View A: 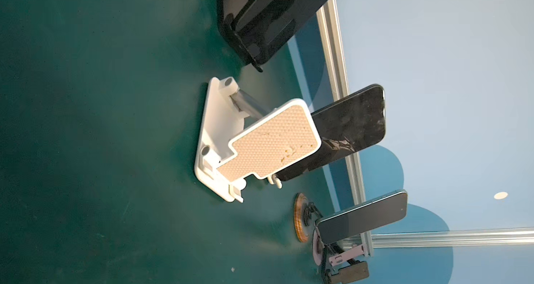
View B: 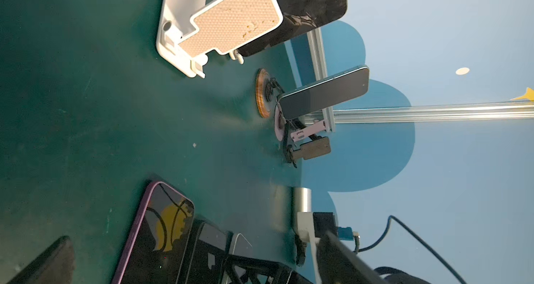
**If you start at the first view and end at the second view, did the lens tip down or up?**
down

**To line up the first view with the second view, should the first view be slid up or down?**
up

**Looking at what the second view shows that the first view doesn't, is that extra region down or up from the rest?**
down

